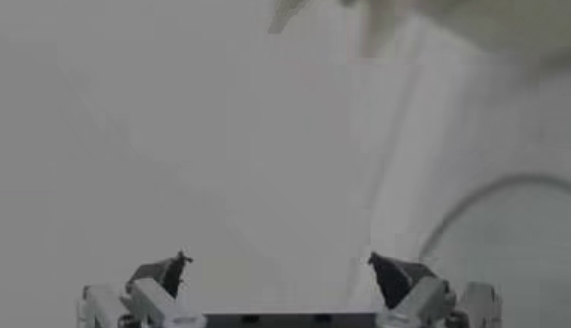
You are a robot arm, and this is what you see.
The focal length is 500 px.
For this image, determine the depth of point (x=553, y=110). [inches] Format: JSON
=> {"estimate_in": 12.0}
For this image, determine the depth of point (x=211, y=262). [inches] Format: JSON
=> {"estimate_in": 24.6}
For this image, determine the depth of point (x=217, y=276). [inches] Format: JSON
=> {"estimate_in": 24.6}
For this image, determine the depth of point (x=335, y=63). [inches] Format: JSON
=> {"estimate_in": 26.5}
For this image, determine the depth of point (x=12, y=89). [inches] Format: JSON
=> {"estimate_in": 23.5}
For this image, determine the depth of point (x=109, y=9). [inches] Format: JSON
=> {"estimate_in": 24.6}
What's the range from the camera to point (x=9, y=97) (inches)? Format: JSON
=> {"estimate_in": 23.5}
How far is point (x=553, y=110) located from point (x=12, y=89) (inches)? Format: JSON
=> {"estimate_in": 23.1}
